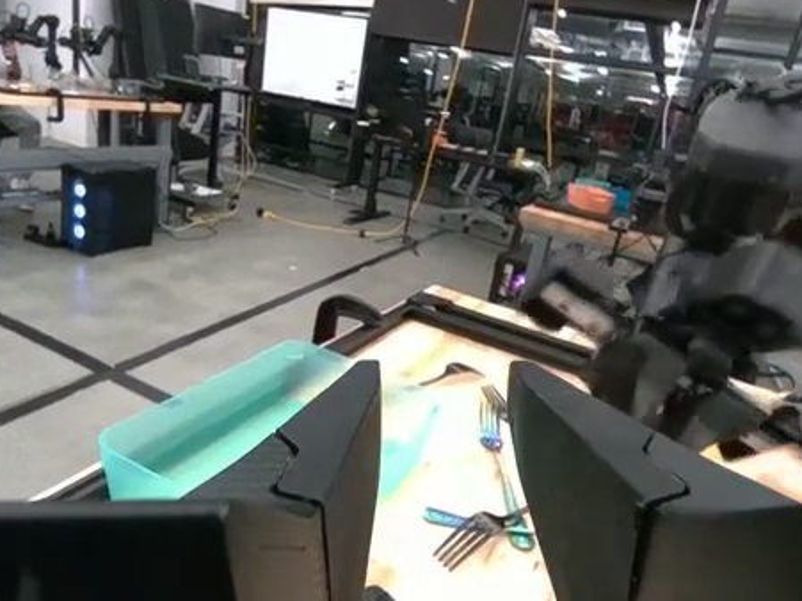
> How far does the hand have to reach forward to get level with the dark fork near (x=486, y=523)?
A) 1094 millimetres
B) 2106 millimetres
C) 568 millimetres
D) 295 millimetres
D
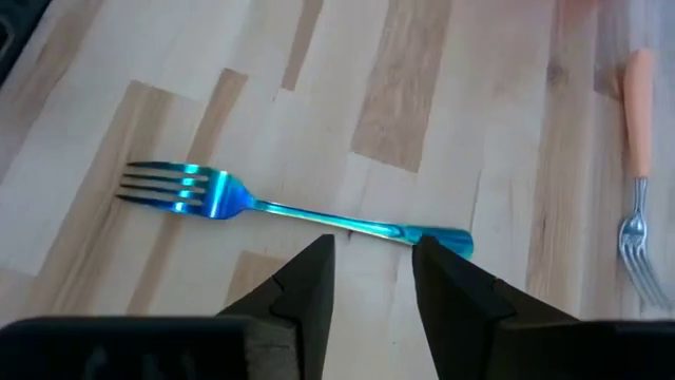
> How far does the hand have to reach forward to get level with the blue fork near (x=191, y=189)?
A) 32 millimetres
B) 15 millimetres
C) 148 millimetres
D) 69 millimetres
D
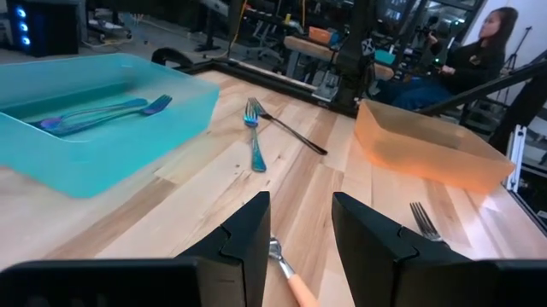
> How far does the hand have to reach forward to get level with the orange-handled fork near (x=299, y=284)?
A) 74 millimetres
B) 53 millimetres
A
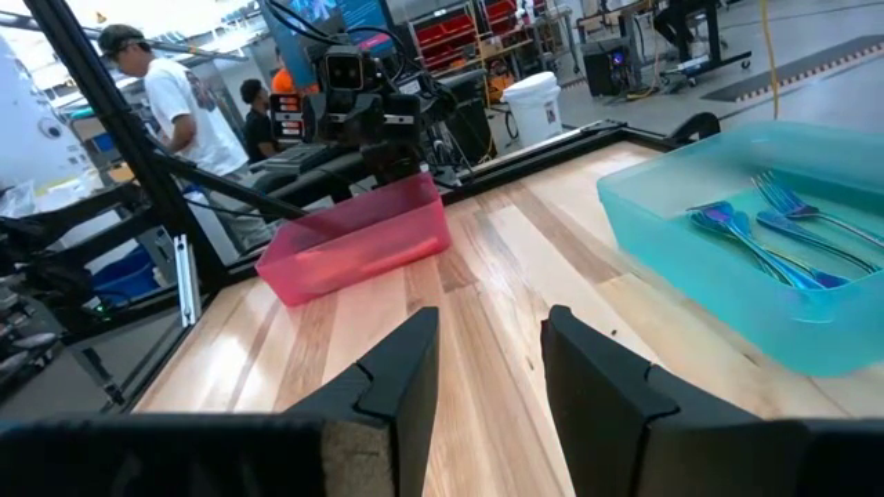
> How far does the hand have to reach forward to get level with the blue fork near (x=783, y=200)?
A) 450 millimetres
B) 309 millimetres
B
